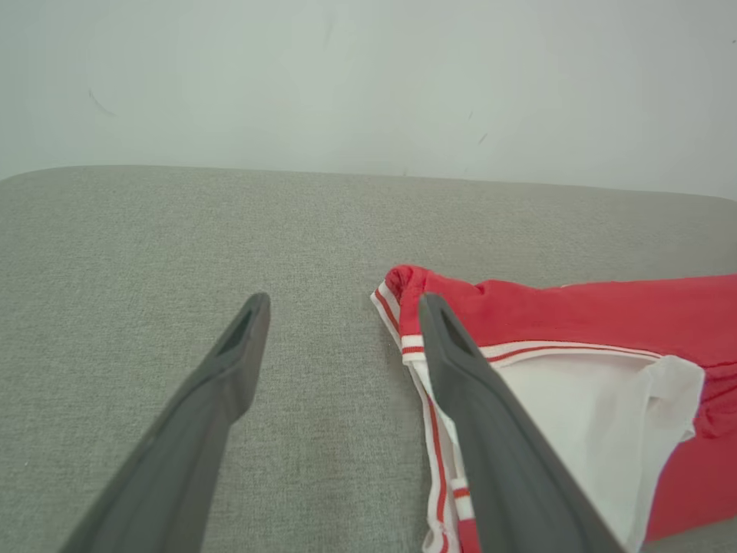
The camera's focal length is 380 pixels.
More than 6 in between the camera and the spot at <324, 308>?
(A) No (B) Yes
B
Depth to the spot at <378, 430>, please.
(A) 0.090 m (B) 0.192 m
B
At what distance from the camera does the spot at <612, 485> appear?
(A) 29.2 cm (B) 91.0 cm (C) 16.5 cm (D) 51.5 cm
C
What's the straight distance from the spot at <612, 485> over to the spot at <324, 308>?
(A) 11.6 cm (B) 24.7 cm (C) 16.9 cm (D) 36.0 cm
C
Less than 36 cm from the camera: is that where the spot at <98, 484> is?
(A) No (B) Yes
B
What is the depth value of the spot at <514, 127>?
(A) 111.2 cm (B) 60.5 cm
B
